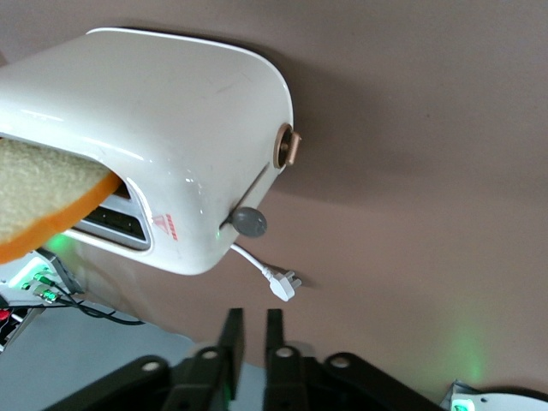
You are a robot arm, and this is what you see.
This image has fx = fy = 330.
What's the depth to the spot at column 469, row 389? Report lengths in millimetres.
490 millimetres, roughly.

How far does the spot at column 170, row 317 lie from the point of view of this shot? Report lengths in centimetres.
76.8 centimetres from the camera.

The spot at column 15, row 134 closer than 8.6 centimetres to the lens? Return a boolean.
False

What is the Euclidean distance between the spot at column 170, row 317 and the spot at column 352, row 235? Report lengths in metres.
Estimated: 0.559 metres.

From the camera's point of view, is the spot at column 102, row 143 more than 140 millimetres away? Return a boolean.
True

